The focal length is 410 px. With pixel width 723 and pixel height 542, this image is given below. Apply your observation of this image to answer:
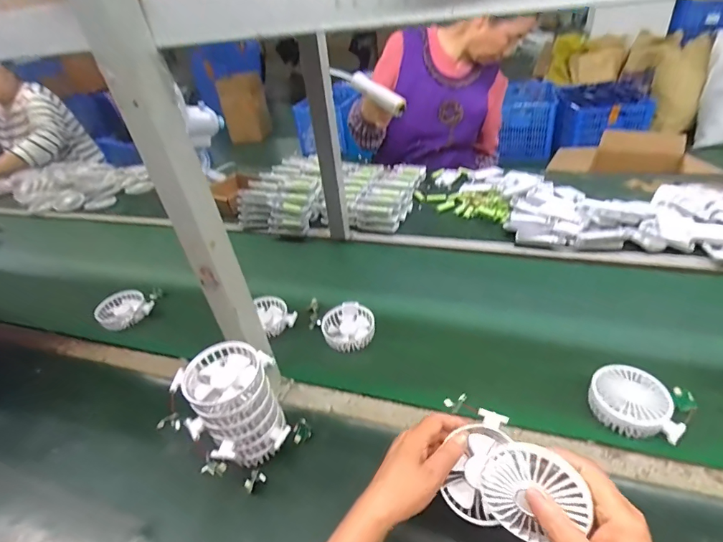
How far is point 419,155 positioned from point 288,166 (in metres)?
0.405

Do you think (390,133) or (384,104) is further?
(390,133)

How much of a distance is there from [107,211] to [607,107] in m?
2.499

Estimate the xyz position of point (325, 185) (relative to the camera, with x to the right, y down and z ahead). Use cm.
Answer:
(-7.7, -18.5, 88.6)

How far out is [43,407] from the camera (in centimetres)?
66.4

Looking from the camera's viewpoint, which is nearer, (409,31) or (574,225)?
(574,225)

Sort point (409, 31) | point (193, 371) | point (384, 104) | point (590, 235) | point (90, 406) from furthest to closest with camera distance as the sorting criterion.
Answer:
point (409, 31)
point (384, 104)
point (590, 235)
point (90, 406)
point (193, 371)

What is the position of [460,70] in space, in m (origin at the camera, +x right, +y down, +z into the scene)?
(0.304, -0.614, 1.256)

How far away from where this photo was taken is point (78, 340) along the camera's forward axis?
760mm

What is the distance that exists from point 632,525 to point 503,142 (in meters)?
2.692

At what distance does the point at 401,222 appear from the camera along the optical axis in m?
0.966

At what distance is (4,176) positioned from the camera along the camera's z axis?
55.66 inches

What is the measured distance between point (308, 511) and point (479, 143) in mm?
1189

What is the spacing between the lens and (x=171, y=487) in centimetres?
52.6

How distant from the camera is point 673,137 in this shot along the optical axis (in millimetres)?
1383

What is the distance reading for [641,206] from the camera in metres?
0.869

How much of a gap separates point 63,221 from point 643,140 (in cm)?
186.1

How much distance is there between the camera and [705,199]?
33.86 inches

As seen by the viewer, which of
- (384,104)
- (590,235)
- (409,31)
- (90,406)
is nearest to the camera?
(90,406)

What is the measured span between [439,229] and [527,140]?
202.5 cm

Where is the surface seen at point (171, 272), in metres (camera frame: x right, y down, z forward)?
(-0.646, 0.004, 1.396)

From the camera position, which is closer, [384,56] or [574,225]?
[574,225]

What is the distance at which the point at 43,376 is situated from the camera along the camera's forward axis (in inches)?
27.85
